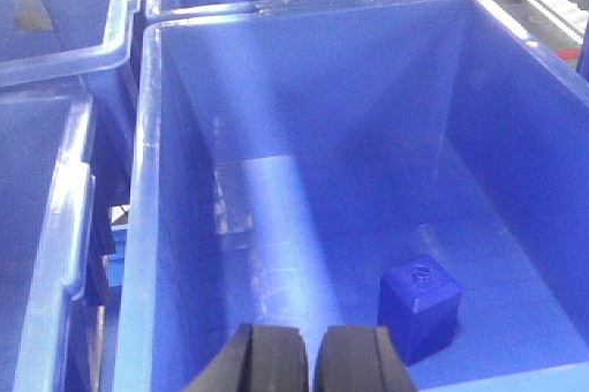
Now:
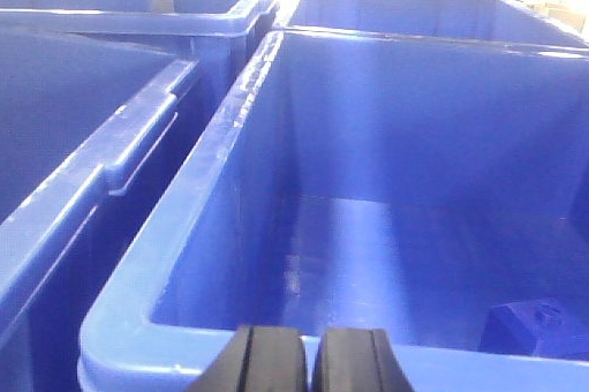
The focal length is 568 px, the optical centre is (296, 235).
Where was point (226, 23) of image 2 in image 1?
[108, 55]
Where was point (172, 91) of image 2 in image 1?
[83, 159]
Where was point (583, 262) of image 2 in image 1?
[460, 178]
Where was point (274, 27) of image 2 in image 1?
[149, 18]
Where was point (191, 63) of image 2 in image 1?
[87, 106]
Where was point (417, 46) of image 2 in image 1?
[287, 16]
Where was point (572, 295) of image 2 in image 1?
[452, 215]
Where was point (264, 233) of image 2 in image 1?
[193, 233]
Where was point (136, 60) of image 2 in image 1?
[34, 109]
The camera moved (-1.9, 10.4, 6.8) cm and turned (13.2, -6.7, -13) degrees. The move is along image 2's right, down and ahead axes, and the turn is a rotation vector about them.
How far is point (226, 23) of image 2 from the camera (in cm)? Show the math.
Match in image 1: (108, 55)
Lens distortion: small
With the camera's turn undone = (108, 55) rotated by (-13.2, 6.7, 13) degrees = (214, 166)
Parallax in y = 166 - 23 = 143 px
Pixels from centre = 166 - 235 = -69 px
Depth = (focal length × move down - pixels from centre × move ahead) / parallax = (568 × 10.4 - (-69) × 6.8) / 143 = (5907.2 - (-469.2)) / 143 = 6376.4 / 143 = 44.6 cm
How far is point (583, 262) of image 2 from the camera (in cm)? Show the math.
Match in image 1: (460, 178)
Lens distortion: small
With the camera's turn undone = (460, 178) rotated by (-13.2, 6.7, 13) degrees = (531, 357)
Parallax in y = 357 - 262 = 95 px
Pixels from centre = 357 - 235 = 122 px
Depth = (focal length × move down - pixels from centre × move ahead) / parallax = (568 × 10.4 - 122 × 6.8) / 95 = (5907.2 - 829.6) / 95 = 5077.6 / 95 = 53.4 cm
